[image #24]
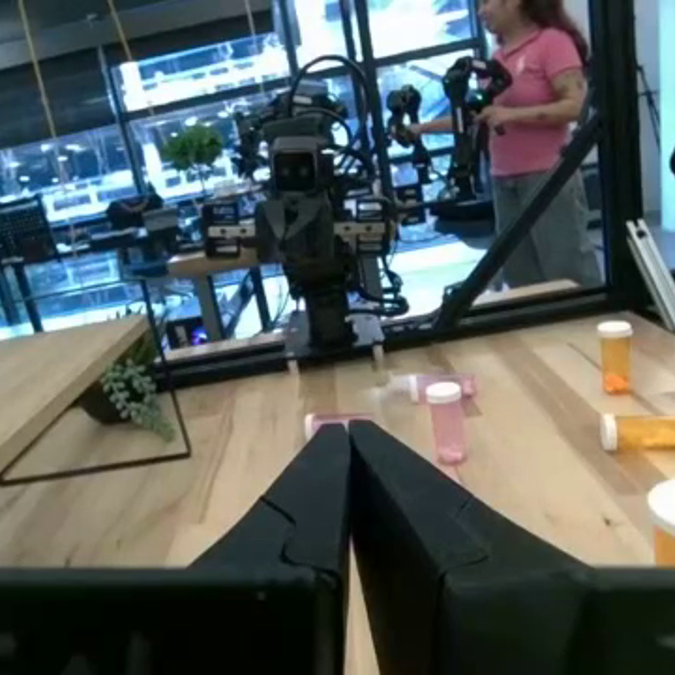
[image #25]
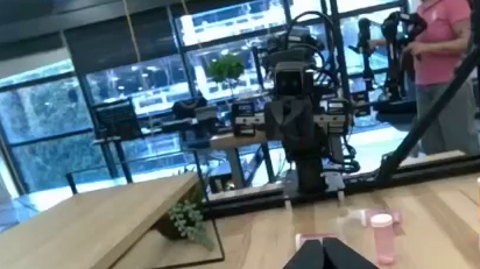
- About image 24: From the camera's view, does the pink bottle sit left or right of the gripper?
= right
